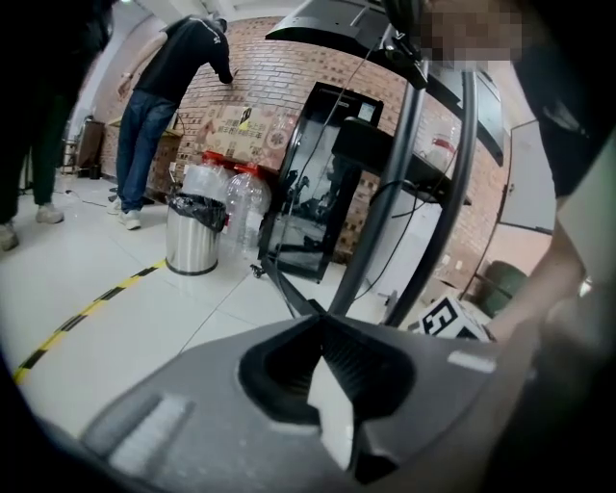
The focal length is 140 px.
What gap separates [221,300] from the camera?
0.451 m

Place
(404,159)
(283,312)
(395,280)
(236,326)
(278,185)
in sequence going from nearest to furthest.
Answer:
(404,159) → (236,326) → (283,312) → (278,185) → (395,280)

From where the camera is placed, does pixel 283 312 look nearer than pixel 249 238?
Yes

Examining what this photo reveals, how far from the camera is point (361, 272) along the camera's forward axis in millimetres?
297

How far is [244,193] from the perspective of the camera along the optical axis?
612 millimetres

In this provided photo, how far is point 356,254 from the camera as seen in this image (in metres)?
0.294

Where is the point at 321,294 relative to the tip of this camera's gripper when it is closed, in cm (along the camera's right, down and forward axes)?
(4.4, 18.6, 58.7)

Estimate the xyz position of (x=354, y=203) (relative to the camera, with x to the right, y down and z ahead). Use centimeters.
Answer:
(31.9, -31.3, 102.7)

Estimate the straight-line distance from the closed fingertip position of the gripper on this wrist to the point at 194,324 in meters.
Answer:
0.447

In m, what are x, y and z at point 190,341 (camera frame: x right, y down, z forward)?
(-0.323, 0.255, 0.277)

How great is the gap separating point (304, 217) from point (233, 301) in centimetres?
47.8

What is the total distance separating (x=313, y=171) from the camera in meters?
0.628

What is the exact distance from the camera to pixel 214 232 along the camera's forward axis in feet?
1.701

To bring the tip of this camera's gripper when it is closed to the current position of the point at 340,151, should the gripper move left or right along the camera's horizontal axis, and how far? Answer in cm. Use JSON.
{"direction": "right", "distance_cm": 7.3}

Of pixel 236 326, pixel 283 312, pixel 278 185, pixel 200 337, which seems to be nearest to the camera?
pixel 200 337

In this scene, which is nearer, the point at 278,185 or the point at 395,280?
the point at 278,185

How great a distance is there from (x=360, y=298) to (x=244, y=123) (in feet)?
3.566

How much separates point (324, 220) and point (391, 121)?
100.1 centimetres

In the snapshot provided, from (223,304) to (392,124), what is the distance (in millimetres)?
1509

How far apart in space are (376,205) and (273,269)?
441mm

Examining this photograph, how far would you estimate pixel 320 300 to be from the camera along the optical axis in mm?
641

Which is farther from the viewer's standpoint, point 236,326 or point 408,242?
point 408,242

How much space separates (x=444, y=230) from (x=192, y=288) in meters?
0.805

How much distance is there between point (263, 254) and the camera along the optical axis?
0.754 m

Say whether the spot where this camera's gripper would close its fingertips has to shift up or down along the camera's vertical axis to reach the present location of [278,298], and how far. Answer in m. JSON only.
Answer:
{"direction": "down", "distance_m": 0.165}

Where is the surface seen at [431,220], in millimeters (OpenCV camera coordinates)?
(700, -146, 698)

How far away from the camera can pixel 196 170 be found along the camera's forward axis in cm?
55.4
